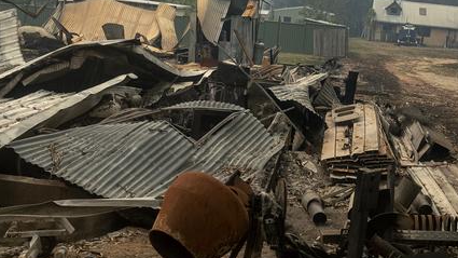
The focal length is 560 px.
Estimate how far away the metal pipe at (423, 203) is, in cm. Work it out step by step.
Endpoints: (410, 209), (433, 209)
True span ≈ 33.3 cm
Span in pixels = 433 − 410 = 23 px
Depth = focal length × true span / span in pixels = 560 × 33.3 / 23 = 810.8 cm
